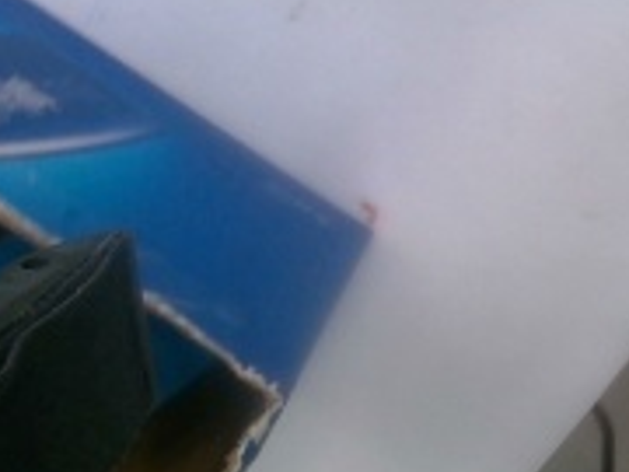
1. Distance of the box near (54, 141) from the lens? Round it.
Roughly 25 cm
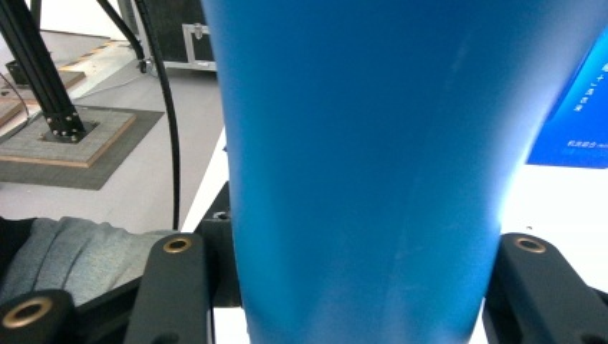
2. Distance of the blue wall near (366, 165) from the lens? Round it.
Roughly 4 cm
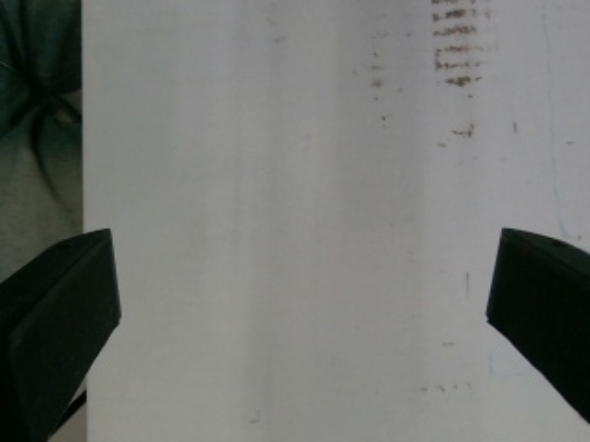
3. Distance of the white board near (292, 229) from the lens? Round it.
Roughly 25 cm
